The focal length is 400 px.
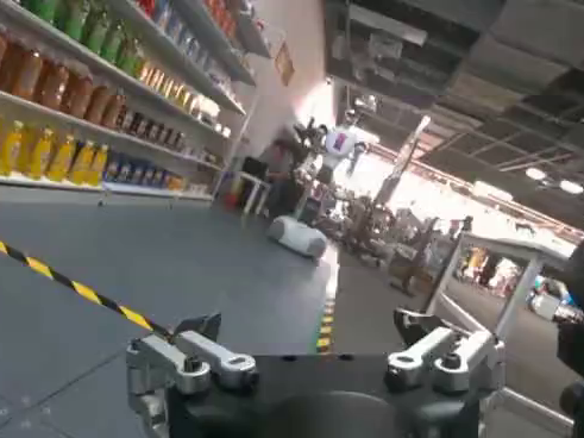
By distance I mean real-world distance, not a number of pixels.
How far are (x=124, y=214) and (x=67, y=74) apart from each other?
3.159 feet

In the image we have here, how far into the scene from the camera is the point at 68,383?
81.9cm

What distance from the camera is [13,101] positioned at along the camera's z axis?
163.8cm

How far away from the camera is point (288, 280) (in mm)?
2718

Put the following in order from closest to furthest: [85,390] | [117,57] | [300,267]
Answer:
[85,390], [117,57], [300,267]

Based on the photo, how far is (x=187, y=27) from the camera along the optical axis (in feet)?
9.13

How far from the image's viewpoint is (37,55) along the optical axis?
164.0 cm

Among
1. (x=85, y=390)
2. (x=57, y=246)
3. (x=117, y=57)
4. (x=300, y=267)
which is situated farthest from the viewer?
(x=300, y=267)

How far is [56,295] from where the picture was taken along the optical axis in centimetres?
115.7

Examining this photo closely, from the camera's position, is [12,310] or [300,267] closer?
[12,310]

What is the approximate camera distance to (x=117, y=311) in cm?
122.2

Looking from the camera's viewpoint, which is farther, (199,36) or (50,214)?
(199,36)

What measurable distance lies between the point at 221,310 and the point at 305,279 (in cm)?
145.0

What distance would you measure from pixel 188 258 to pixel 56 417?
1.45 meters

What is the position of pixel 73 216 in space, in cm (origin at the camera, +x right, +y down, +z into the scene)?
(-112.5, -1.4, 201.7)

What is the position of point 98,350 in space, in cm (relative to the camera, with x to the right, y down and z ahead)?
(-49.0, 33.2, 98.3)

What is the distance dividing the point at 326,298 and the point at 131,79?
181.5 centimetres

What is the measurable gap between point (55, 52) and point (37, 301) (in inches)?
51.71

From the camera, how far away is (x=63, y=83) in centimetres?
180.8

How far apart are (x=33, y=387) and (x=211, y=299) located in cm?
93.7

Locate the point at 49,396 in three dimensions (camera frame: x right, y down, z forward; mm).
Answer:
(-478, 350, 763)

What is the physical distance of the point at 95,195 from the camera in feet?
7.72

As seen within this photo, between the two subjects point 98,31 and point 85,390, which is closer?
point 85,390
